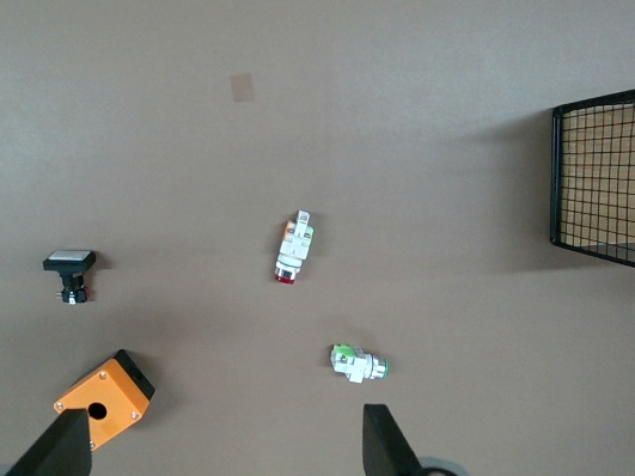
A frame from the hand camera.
Counting only the direction the gripper points, the orange box at 105,400 is ahead of the jaw tips by 13.3in.
To line up with the orange box at 105,400, the gripper must shift left.
